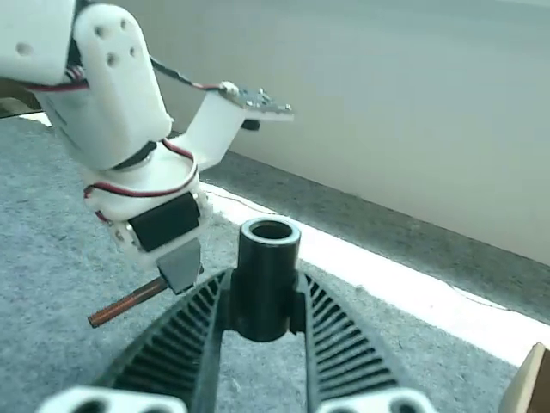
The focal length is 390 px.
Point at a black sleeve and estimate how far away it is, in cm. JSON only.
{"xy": [267, 275], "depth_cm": 11.3}
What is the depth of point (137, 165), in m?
0.188
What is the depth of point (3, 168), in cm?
46.4
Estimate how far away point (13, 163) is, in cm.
47.6
